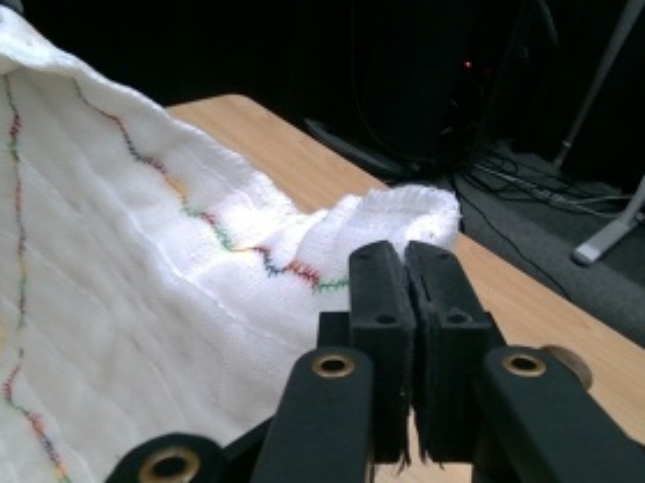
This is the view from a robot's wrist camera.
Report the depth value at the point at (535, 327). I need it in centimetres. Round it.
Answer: 44
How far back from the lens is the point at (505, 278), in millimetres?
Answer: 488
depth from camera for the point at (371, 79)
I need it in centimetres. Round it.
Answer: 163
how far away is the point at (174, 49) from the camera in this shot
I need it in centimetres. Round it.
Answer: 125
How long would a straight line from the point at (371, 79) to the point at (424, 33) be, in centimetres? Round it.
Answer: 24
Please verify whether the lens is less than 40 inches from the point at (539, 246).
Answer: no
